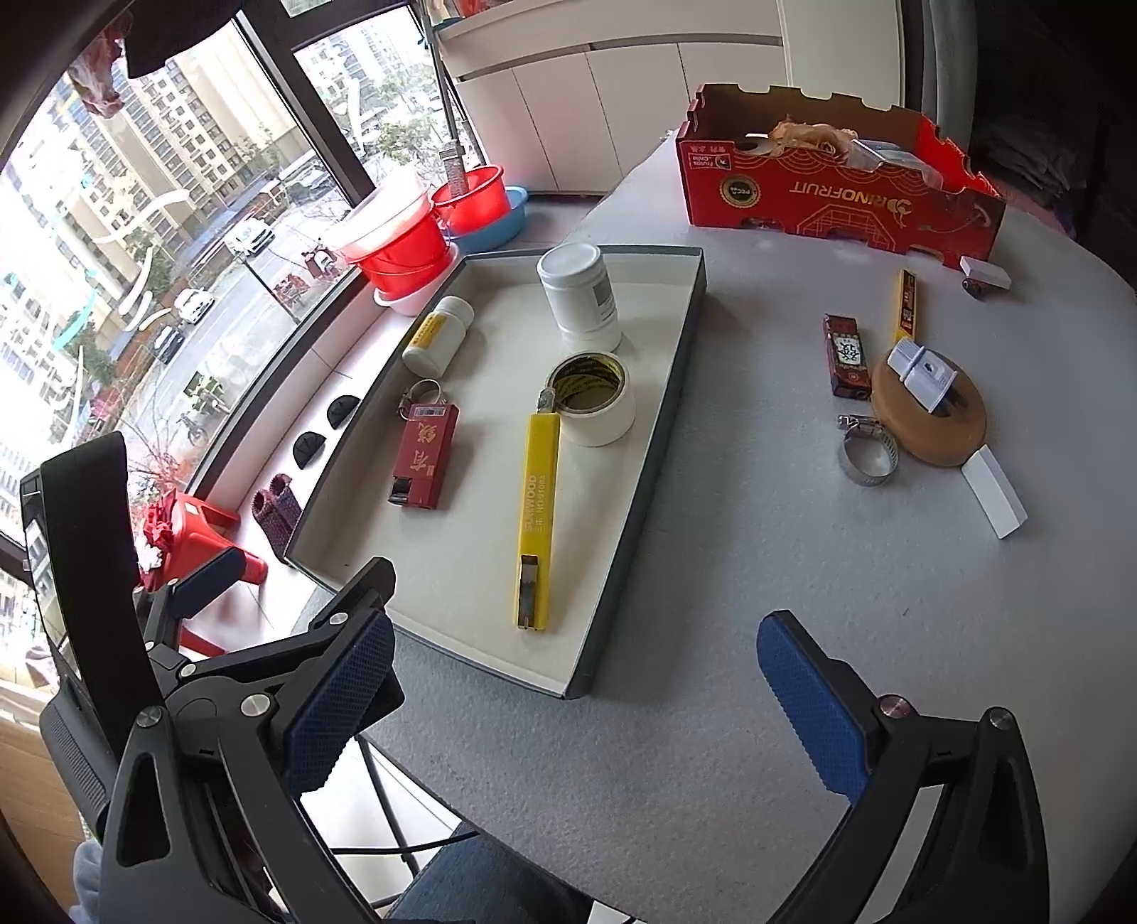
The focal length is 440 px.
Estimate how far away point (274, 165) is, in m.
0.896
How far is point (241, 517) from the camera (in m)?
1.173
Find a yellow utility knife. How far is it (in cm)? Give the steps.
Pixel: (542, 441)
Edge pixels: (530, 628), (545, 389)
Size in the image = √((545 − 530)² + (628 − 389)²) = 239 px
Actual size ≈ 12.4 cm
Distance = focal length × actual size / size in the image = 440 × 12.4 / 239 = 22.8 cm
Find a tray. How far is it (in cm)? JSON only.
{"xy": [455, 553], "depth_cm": 24.3}
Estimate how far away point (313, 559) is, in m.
0.258
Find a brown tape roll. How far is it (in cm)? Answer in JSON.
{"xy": [945, 438], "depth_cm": 17.8}
